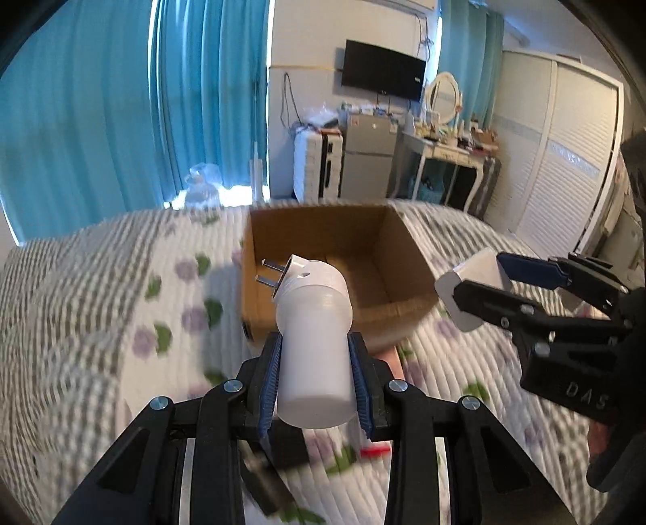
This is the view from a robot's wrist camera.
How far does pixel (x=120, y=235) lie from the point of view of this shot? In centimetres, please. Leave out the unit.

39.4

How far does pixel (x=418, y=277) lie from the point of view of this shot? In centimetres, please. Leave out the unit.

30.3

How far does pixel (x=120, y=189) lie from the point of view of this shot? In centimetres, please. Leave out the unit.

105.5

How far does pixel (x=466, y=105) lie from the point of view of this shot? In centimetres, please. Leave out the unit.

160.9

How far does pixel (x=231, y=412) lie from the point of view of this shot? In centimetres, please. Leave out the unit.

6.8

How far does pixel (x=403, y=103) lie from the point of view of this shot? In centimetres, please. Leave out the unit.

167.7

